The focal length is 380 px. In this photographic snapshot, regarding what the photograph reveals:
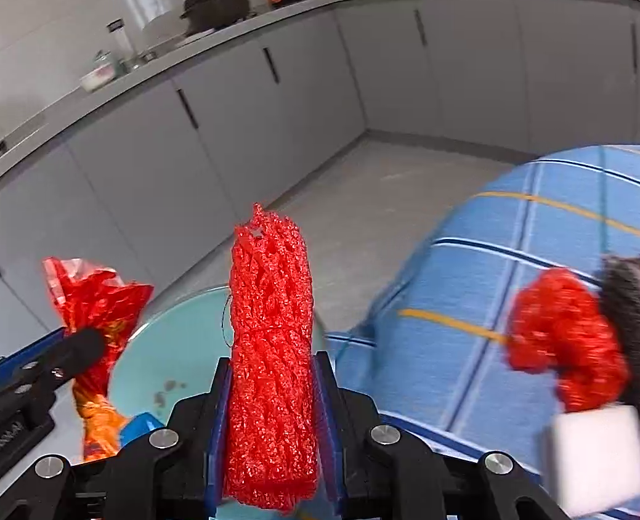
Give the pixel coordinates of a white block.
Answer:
(593, 459)

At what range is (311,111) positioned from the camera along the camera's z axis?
152.3cm

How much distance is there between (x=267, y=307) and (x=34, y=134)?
1044mm

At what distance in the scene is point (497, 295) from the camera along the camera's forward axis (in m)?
0.25

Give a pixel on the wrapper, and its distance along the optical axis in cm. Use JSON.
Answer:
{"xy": [94, 323], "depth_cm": 16.5}

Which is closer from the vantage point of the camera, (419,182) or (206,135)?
(206,135)

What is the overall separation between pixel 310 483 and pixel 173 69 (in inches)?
48.88

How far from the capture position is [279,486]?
0.09m

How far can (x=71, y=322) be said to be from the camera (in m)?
0.16

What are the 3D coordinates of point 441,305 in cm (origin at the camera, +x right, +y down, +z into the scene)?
(8.7, 3.1, 25.8)

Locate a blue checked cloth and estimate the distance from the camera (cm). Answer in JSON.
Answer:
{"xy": [488, 262], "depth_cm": 27.5}

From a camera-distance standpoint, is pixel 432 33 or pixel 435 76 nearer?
pixel 432 33

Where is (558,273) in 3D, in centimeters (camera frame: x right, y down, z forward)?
(14.6, 0.7, 19.8)

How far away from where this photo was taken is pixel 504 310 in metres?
0.24

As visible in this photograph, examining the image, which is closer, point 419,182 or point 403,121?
point 419,182

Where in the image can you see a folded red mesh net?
[270, 348]

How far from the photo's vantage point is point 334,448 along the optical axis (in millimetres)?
77

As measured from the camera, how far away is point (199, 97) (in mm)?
1137

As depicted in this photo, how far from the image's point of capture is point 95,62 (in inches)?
47.61

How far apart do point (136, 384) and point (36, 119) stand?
1.41m

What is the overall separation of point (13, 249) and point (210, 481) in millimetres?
1133
